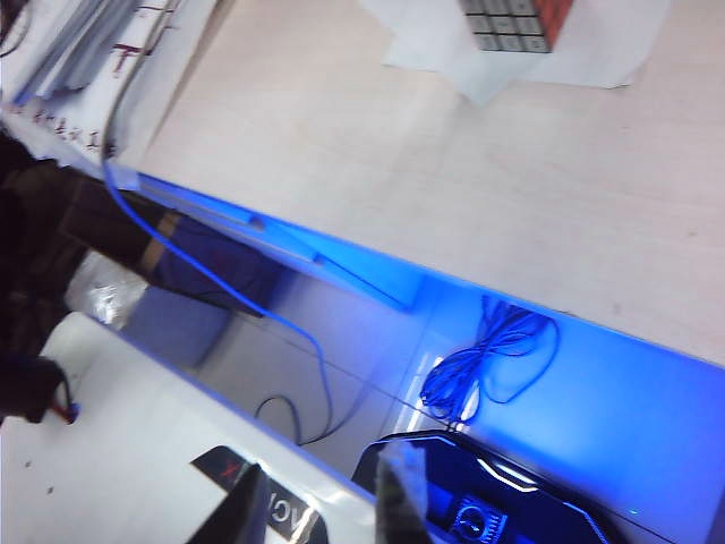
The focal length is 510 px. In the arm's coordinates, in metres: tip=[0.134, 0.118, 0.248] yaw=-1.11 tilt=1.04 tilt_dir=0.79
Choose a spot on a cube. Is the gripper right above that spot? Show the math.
Cube: at (504, 25)
Spot straight below the gripper: (647, 497)
Error right in the picture ~ 0.006 m, after correcting for the viewing angle (in raw pixels, the point is left of the landing spot)
Error up in the picture ~ 0.300 m
Picture right, in the arm's axes = (cos(yaw), sin(yaw)) = (cos(-1.11), sin(-1.11)) = (0.445, -0.896)
Picture up, in the arm's axes = (-sin(yaw), cos(yaw)) = (0.896, 0.445)
Move = error right * picture right + error up * picture up = 0.006 * (0.445, -0.896) + 0.300 * (0.896, 0.445) = (0.271, 0.128) m
Target = tip + move = (0.134, 0.118) + (0.271, 0.128) = (0.405, 0.246) m
Distance to move = sqrt(0.271**2 + 0.128**2) = 0.300 m
Lined up (within 0.02 m)? 0.300 >= 0.02, so no
